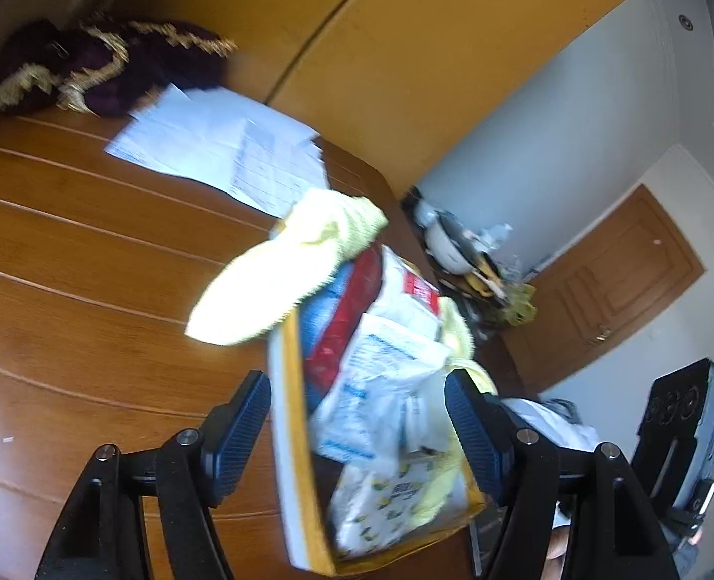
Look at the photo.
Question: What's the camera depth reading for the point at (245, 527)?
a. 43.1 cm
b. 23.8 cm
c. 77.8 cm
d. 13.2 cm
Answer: d.

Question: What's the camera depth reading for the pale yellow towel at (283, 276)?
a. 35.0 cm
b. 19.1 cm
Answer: b.

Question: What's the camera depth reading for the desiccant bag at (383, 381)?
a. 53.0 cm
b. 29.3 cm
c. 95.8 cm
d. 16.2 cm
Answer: d.

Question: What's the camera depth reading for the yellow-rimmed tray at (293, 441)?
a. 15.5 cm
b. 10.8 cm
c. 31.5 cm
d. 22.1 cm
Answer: a.

